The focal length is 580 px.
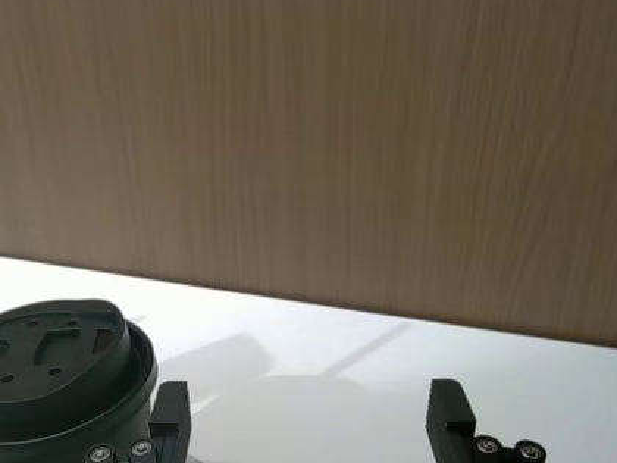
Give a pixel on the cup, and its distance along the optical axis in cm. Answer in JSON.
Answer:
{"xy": [41, 432], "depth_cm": 19.3}

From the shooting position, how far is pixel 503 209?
400mm

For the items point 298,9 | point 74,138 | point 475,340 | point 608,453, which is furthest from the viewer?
point 74,138

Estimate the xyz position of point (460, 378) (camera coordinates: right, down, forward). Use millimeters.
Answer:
(100, 97, 381)

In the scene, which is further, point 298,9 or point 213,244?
point 213,244

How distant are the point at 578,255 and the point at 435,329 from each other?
11.0 cm

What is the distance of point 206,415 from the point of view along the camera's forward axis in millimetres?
343

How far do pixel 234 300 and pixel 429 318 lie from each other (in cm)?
15.7

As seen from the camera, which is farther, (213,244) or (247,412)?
(213,244)

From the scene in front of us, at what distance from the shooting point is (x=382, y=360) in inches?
15.67

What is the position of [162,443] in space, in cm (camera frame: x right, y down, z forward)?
(-4.0, 5.8, 15.1)

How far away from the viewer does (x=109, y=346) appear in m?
0.22

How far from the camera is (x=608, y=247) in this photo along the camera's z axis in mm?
392

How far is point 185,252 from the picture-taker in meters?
0.48

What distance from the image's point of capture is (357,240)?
438 mm

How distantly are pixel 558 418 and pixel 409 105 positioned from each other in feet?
0.71

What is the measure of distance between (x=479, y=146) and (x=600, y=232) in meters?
0.10

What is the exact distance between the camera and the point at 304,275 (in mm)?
462
